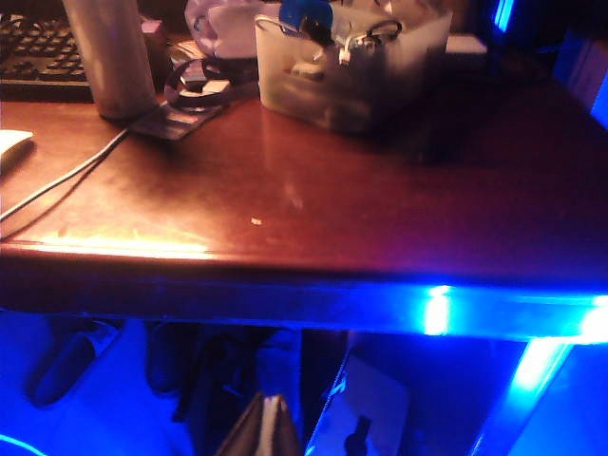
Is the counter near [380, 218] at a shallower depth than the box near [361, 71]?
Yes

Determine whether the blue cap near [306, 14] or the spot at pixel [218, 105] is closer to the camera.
The blue cap near [306, 14]

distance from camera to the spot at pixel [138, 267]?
30 cm

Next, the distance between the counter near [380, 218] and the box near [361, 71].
16 cm

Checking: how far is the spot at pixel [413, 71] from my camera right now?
48 cm

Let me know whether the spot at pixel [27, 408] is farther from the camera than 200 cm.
No

